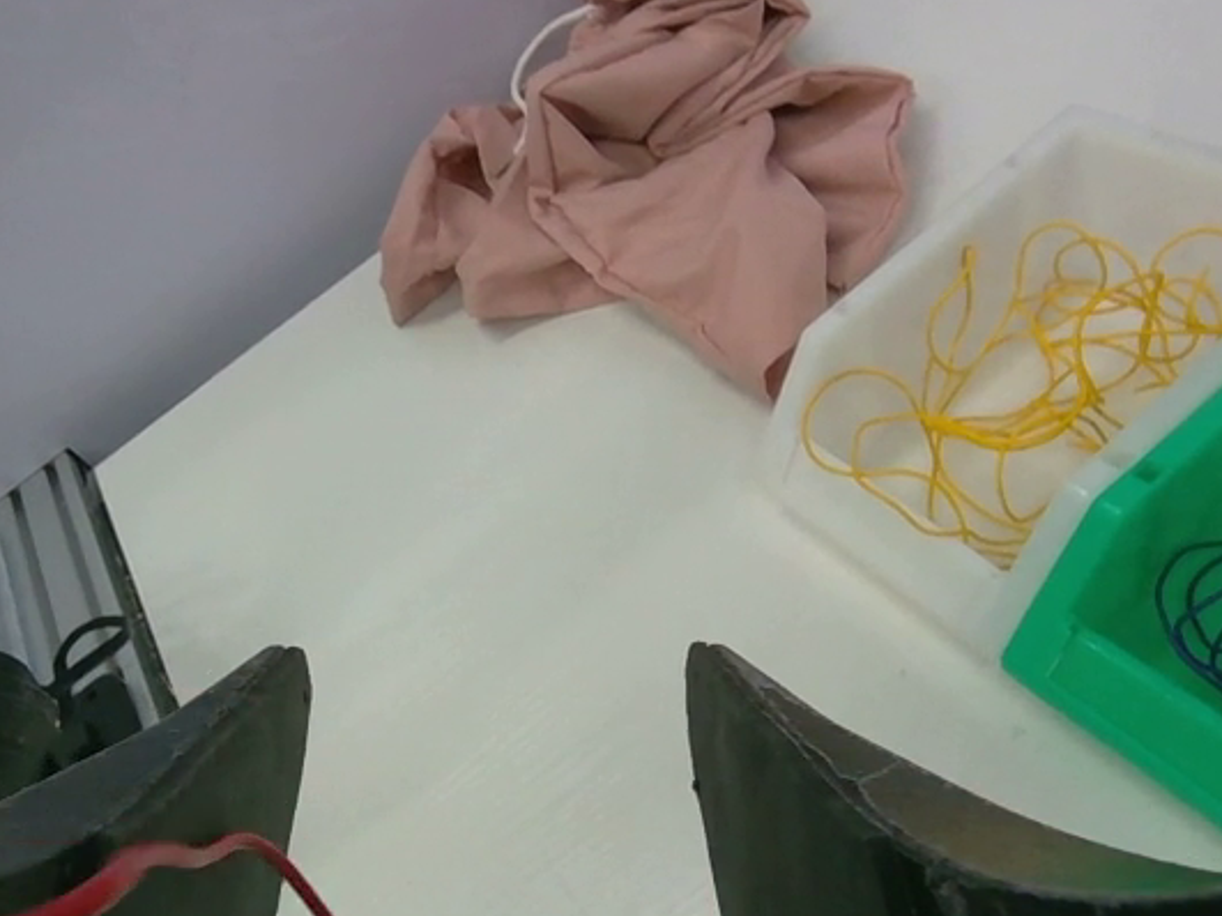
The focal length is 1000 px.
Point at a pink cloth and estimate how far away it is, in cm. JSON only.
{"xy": [698, 189], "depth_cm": 50.1}
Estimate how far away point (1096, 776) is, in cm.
32.4
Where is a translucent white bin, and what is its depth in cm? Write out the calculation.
Location: (1105, 176)
Edges: (845, 554), (1221, 153)
Size in the image = sqrt((1221 - 845)^2 + (554 - 153)^2) = 550 px
Actual size ≈ 18.5 cm
Depth = focal length * actual size / size in the image = 1000 * 18.5 / 550 = 33.6 cm
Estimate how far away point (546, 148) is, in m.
0.523
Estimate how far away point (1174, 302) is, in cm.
36.5
